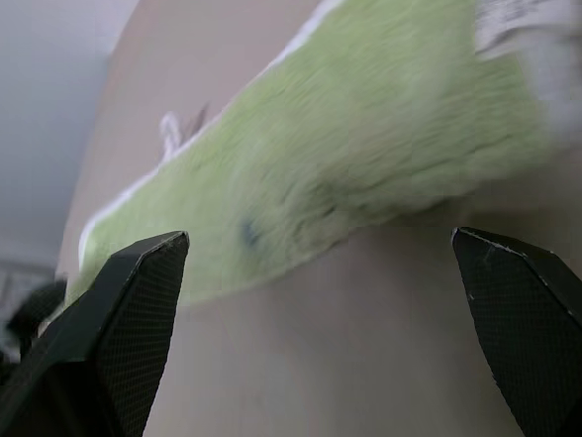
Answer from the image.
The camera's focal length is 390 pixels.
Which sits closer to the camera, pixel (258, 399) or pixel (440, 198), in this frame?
pixel (440, 198)
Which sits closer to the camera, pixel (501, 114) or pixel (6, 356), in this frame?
pixel (501, 114)
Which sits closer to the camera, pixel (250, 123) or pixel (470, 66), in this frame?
pixel (470, 66)
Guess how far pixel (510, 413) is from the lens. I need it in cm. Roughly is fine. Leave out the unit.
8
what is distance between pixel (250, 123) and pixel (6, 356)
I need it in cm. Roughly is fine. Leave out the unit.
30
